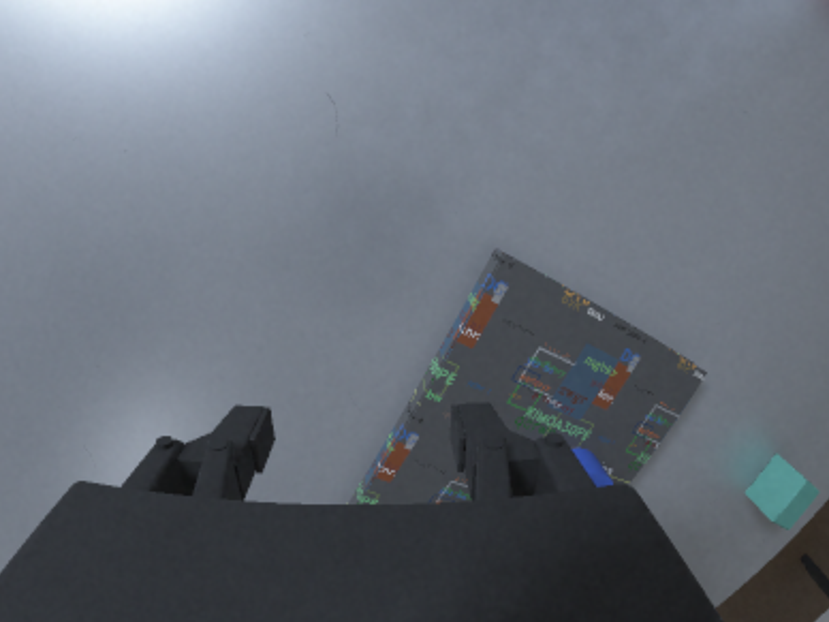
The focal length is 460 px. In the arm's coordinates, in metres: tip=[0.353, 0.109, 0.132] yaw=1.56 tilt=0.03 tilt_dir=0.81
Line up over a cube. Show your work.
Cube: at (783, 492)
Spot straight below the gripper: (368, 308)
Gap right in the image ≈ 0.320 m
Gap up in the image ≈ -0.157 m
Image right, in the arm's axes = (cos(yaw), sin(yaw)) = (cos(1.56), sin(1.56)) = (0.011, 1.000)
Image up, in the arm's axes = (-sin(yaw), cos(yaw)) = (-1.000, 0.011)
Move = gap right · image right + gap up · image up = 0.320 · (0.011, 1.000) + (-0.157) · (-1.000, 0.011) = (0.161, 0.318) m
Goal = tip + move = (0.353, 0.109) + (0.161, 0.318) = (0.514, 0.427) m
Distance to move = √(0.161² + 0.318²) = 0.356 m
Lined up to begin with (within 0.02 m)? 0.356 ≥ 0.02, so no
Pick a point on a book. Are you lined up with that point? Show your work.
Book: at (533, 385)
Spot straight below the gripper: (368, 308)
Gap right in the image ≈ 0.084 m
Gap up in the image ≈ -0.040 m
Image right, in the arm's axes = (cos(yaw), sin(yaw)) = (cos(1.56), sin(1.56)) = (0.011, 1.000)
Image up, in the arm's axes = (-sin(yaw), cos(yaw)) = (-1.000, 0.011)
Move = gap right · image right + gap up · image up = 0.084 · (0.011, 1.000) + (-0.040) · (-1.000, 0.011) = (0.041, 0.084) m
Goal = tip + move = (0.353, 0.109) + (0.041, 0.084) = (0.394, 0.193) m
Distance to move = √(0.041² + 0.084²) = 0.093 m
Lined up (within 0.02 m)? 0.093 ≥ 0.02, so no
